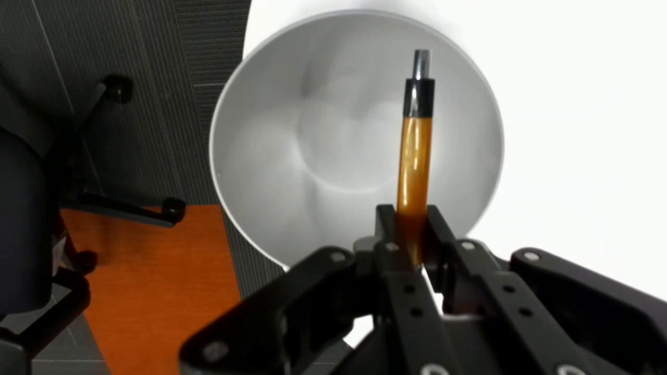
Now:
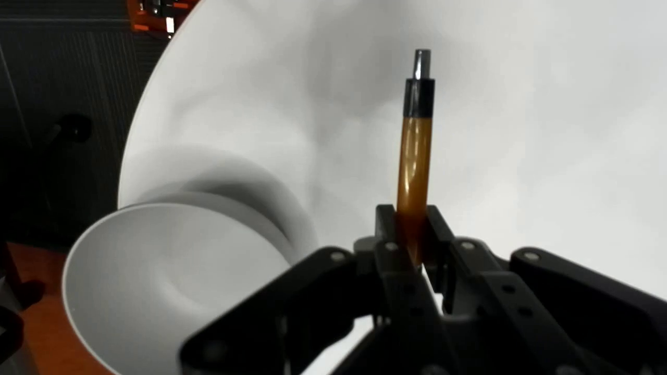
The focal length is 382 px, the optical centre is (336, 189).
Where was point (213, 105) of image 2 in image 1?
out of view
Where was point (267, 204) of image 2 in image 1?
hidden
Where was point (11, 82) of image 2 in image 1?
[50, 45]
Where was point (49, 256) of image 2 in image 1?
[99, 223]
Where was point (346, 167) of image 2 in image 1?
out of view
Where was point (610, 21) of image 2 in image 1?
out of view
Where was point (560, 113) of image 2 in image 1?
out of view
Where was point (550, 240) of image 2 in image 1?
out of view
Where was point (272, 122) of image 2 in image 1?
out of view
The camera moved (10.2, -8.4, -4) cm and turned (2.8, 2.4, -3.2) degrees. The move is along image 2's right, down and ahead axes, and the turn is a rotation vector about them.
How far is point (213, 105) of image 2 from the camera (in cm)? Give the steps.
In image 1: out of view, so can't triangulate
Depth by eye: about 27.8 cm
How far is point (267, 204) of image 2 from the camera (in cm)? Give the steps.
In image 1: hidden, so can't triangulate
Depth by eye: about 30.8 cm
